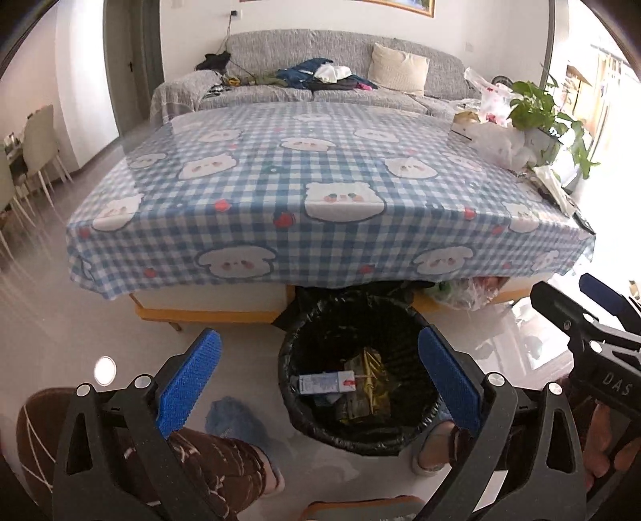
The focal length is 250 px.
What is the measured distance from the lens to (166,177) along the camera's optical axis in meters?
0.336

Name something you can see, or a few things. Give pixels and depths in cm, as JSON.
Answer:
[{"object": "blue-white carton", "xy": [327, 383], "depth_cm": 43.4}, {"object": "black-lined trash bin", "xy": [299, 363], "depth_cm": 42.7}, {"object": "blue checked cloth", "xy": [321, 192], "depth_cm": 30.6}, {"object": "gold foil wrapper", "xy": [371, 385], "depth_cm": 44.1}]

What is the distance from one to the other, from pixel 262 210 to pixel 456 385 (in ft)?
0.881

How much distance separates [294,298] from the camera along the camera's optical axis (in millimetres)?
488

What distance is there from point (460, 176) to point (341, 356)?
0.460 m

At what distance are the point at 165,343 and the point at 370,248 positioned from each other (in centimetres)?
65.3

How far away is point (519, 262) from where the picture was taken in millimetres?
407

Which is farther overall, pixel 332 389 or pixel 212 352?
pixel 332 389

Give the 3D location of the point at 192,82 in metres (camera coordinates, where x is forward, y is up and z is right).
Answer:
(0.949, 0.993, -0.692)

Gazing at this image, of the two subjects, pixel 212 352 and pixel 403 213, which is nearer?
pixel 212 352

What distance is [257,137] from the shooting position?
43.9 cm

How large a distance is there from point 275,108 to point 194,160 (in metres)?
0.374

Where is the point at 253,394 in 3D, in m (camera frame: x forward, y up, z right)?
(0.554, -0.337, -0.166)

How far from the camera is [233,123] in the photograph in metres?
0.516

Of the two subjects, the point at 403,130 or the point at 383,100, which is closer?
the point at 403,130

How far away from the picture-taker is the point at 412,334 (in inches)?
17.25

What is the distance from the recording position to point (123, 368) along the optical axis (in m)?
0.531

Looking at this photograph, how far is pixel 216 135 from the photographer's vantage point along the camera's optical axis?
0.456 meters
